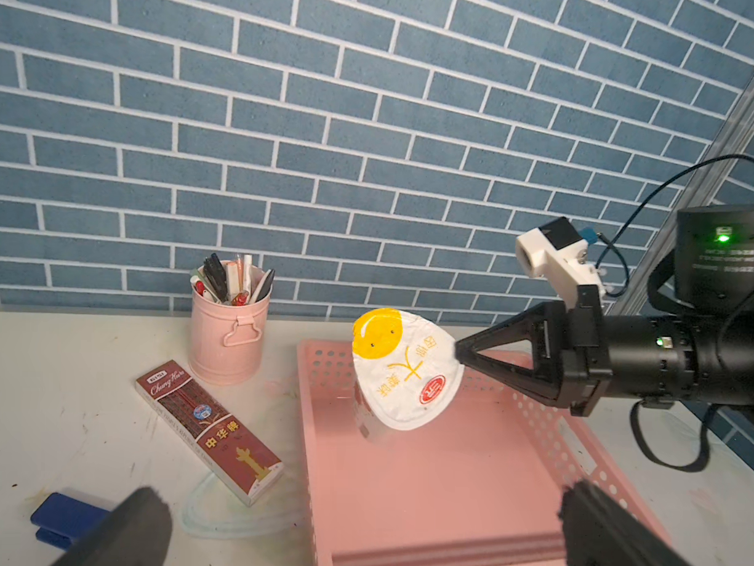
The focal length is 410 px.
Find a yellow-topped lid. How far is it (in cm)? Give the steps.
Location: (402, 371)
Endpoints: (355, 374), (458, 362)
Apparent span = sqrt((458 - 355)^2 + (374 - 362)^2) = 104 px
Physical span ≈ 8.1 cm
Distance from the camera = focal length * physical span / apparent span = 410 * 8.1 / 104 = 31.9 cm
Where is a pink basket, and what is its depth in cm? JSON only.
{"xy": [424, 486], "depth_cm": 46.0}
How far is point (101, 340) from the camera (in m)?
0.526
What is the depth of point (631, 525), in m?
0.075
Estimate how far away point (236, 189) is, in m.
0.568
